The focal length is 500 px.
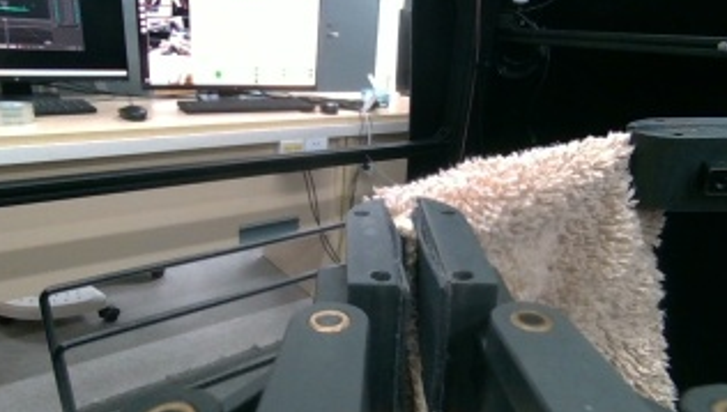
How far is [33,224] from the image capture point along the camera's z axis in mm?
1203

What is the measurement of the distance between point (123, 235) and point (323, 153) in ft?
1.984

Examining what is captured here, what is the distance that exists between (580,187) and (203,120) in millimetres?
1387

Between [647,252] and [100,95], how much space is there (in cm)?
180.5

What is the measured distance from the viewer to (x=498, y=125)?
152.1 cm

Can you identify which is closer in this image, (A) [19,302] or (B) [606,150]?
(B) [606,150]

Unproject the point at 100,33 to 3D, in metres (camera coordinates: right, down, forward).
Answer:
(-0.799, -0.524, 1.493)

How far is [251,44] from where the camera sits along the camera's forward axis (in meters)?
1.711

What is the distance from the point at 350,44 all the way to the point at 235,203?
413.4cm

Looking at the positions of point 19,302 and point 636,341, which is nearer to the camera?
point 636,341

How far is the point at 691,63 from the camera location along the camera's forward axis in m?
1.125

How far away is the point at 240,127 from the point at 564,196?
135.7 centimetres

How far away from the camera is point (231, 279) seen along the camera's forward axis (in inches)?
80.69

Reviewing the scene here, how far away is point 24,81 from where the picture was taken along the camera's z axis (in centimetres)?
143.4

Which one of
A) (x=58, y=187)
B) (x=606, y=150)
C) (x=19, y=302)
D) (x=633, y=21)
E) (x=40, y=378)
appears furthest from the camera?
(x=19, y=302)

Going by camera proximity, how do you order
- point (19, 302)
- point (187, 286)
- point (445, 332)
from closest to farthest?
point (445, 332)
point (19, 302)
point (187, 286)

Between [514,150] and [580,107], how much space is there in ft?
0.790

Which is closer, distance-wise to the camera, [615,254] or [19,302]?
[615,254]

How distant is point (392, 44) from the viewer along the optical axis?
545.4 centimetres

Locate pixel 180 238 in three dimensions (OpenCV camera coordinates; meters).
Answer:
(-0.535, 0.094, 1.444)

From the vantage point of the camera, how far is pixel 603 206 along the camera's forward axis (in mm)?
165

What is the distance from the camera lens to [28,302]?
5.201 feet

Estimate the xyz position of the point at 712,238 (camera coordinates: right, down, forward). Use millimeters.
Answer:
(791, 73, 1145)
